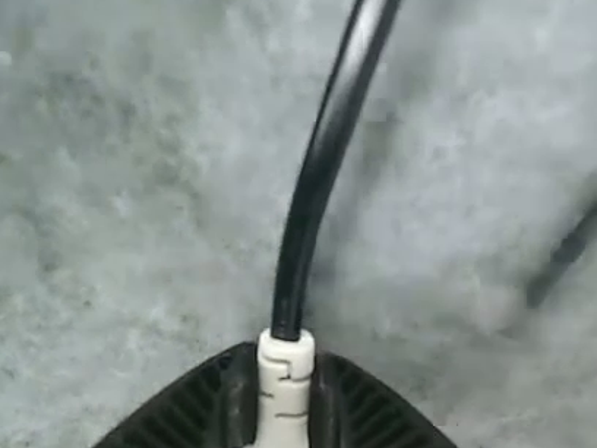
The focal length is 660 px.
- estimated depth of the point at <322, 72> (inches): 4.3
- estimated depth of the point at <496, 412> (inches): 5.3
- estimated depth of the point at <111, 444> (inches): 3.8
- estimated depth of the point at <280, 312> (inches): 4.7
